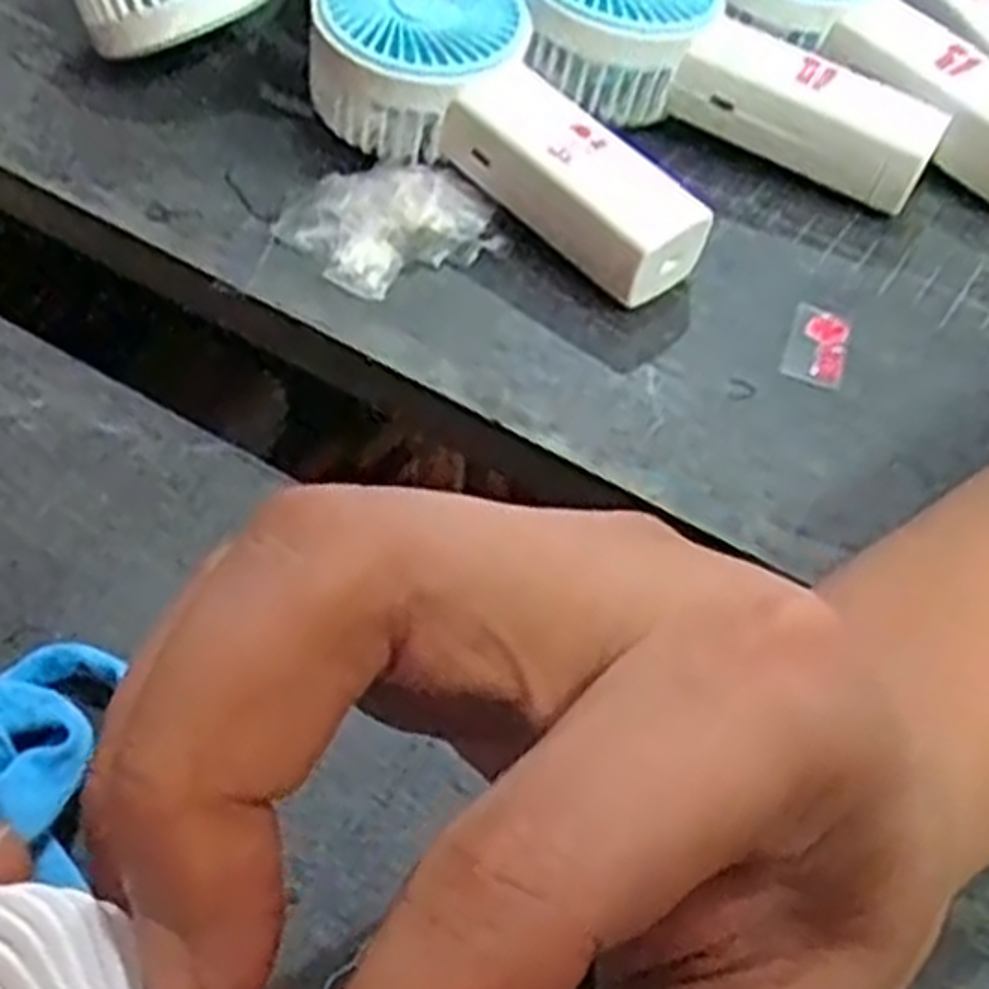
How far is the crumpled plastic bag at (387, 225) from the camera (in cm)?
35.1
